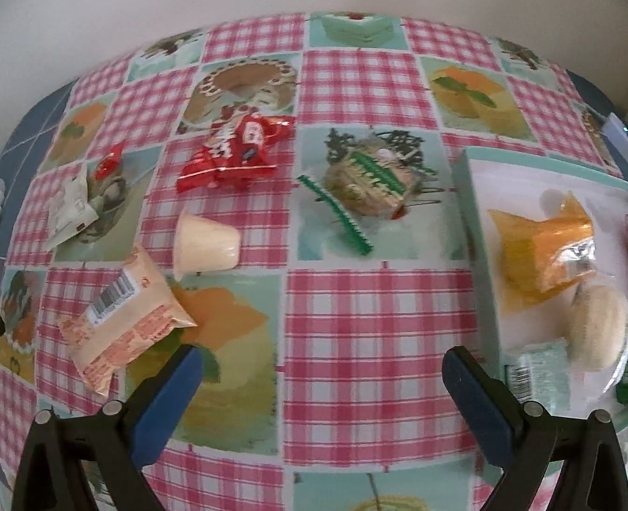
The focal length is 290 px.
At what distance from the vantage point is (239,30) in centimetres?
27.4

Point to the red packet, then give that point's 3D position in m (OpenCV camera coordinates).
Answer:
[230,157], at (-0.055, -0.065, 0.178)

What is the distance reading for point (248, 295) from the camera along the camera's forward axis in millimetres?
178

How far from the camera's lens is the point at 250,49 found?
26.9 centimetres

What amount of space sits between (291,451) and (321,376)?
51 millimetres

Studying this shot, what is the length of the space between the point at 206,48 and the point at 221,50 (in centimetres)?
2.5

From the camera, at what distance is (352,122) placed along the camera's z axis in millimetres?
223

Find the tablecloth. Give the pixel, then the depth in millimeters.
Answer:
(362, 315), 170 millimeters

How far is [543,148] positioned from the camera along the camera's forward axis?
0.695ft

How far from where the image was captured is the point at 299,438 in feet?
0.479

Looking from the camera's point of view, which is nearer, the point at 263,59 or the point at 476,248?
the point at 476,248

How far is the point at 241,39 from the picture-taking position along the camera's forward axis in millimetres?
272

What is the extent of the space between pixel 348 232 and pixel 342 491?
0.552 feet

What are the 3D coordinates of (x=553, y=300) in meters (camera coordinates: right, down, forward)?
(0.180, 0.033, 0.160)

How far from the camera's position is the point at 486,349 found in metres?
0.148

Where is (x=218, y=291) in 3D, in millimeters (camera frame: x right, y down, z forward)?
(-63, 23, 180)

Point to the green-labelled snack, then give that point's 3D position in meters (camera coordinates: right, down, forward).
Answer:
[375,181], at (0.040, -0.048, 0.180)

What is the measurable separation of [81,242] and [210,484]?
8.95 inches

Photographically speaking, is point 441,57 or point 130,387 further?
point 441,57

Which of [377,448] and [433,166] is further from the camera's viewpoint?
[433,166]
